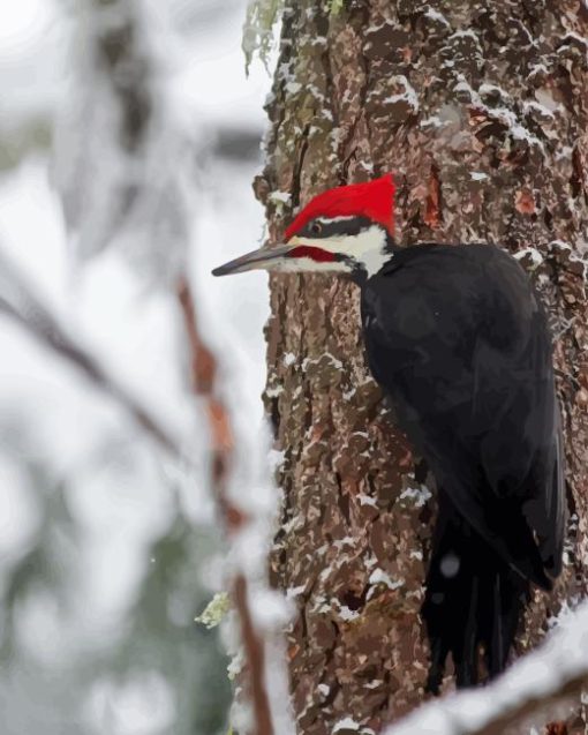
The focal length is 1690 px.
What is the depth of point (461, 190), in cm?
134.0
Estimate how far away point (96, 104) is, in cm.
89.9
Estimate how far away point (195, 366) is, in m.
0.73
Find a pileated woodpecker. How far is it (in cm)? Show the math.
Pixel: (452, 407)
Opposite edges: (379, 179), (504, 667)
Size in the image = √((504 − 379)² + (667 − 179)²) = 504 px
True size ≈ 37.0 cm
Depth = focal length × true size ÷ size in the image = 1690 × 37.0 ÷ 504 = 124.1 cm
